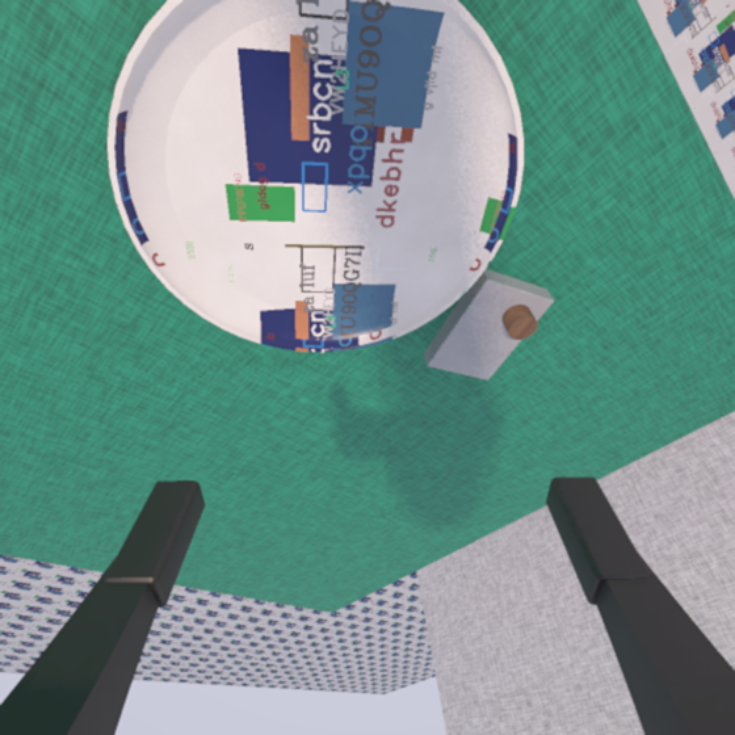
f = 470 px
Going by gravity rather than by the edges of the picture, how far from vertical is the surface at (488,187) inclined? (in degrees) 65 deg
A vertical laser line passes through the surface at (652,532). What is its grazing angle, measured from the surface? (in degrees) 0 deg
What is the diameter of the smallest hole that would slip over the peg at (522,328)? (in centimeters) 1.9 cm
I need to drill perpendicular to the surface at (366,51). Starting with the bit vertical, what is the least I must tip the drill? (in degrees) 0 deg
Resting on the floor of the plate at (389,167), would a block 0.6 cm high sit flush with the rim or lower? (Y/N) Y
